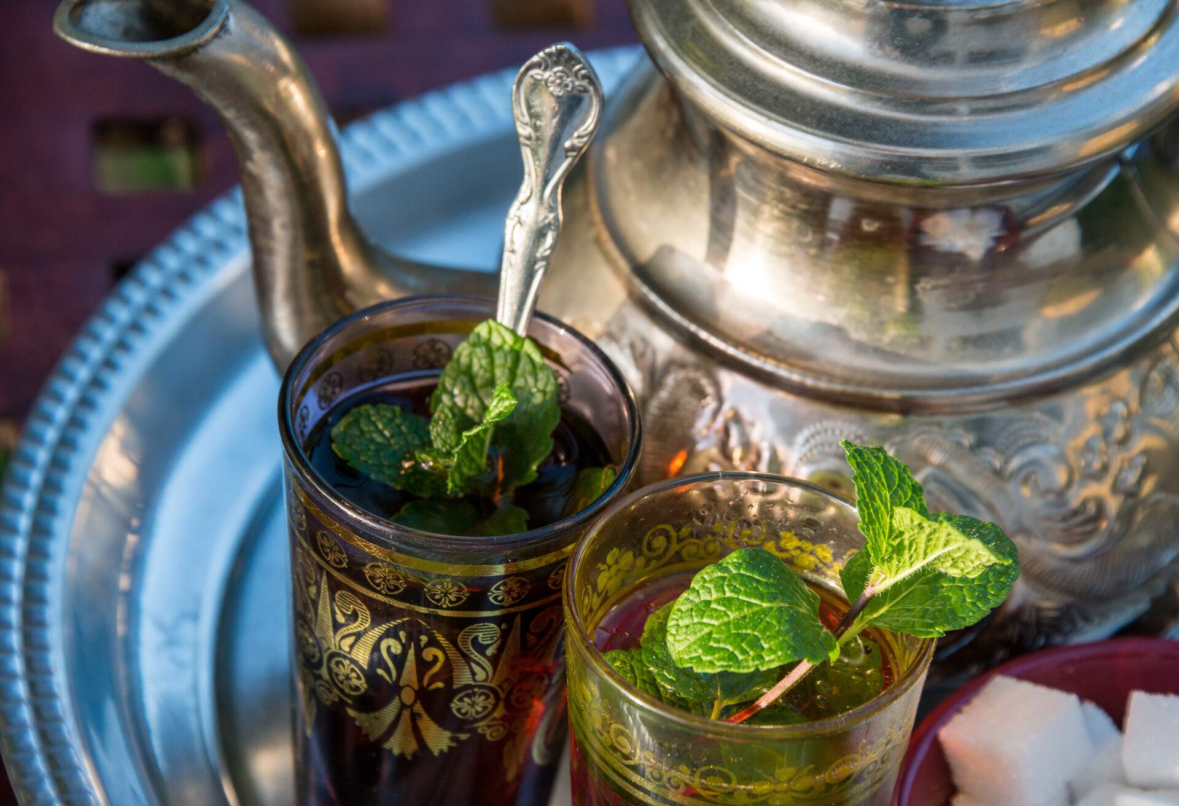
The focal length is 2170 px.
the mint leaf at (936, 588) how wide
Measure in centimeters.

Roughly 1.8 cm

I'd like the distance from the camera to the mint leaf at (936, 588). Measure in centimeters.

Roughly 34.8 cm

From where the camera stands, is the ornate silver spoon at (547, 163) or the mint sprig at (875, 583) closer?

The mint sprig

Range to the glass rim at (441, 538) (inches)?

Roughly 13.9 in

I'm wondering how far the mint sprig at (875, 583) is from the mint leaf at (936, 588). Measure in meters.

Roughly 0.010 m

